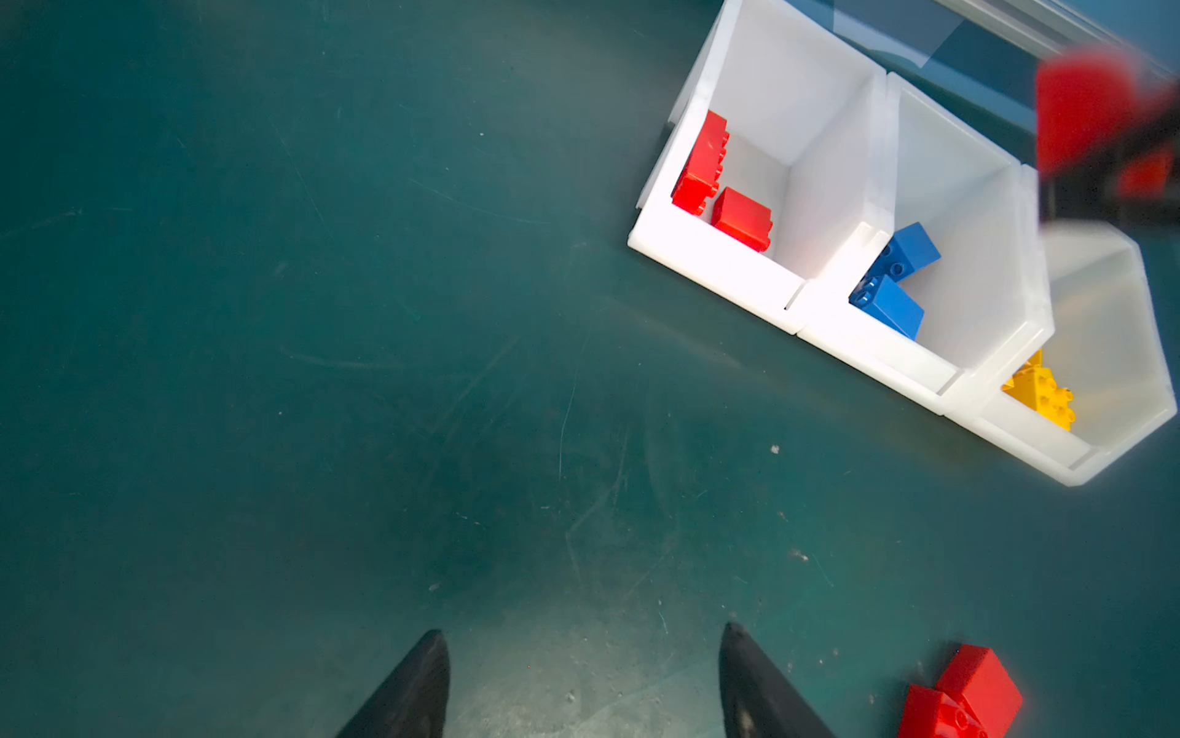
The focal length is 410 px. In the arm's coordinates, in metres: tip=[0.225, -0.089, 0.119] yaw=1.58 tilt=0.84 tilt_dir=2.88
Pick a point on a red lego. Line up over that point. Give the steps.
Red lego: pixel (739, 216)
Spot straight below the gripper: (518, 576)
Error right in the image ~ 0.138 m
Error up in the image ~ 0.209 m
Image right, in the arm's axes = (cos(yaw), sin(yaw)) = (cos(1.58), sin(1.58)) = (-0.009, 1.000)
Image up, in the arm's axes = (-sin(yaw), cos(yaw)) = (-1.000, -0.009)
Move = error right * image right + error up * image up = 0.138 * (-0.009, 1.000) + 0.209 * (-1.000, -0.009) = (-0.210, 0.136) m
New position = tip + move = (0.225, -0.089) + (-0.210, 0.136) = (0.015, 0.047) m
Length of the move = sqrt((-0.210)**2 + 0.136**2) = 0.250 m
Lined up already (within 0.02 m)? 0.250 >= 0.02, so no
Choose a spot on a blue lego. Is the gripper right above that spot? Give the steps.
Blue lego: pixel (879, 296)
Spot straight below the gripper: (518, 576)
Error right in the image ~ 0.225 m
Error up in the image ~ 0.156 m
Image right, in the arm's axes = (cos(yaw), sin(yaw)) = (cos(1.58), sin(1.58)) = (-0.009, 1.000)
Image up, in the arm's axes = (-sin(yaw), cos(yaw)) = (-1.000, -0.009)
Move = error right * image right + error up * image up = 0.225 * (-0.009, 1.000) + 0.156 * (-1.000, -0.009) = (-0.158, 0.224) m
New position = tip + move = (0.225, -0.089) + (-0.158, 0.224) = (0.067, 0.135) m
Length of the move = sqrt((-0.158)**2 + 0.224**2) = 0.274 m
Lined up (within 0.02 m)? 0.274 >= 0.02, so no
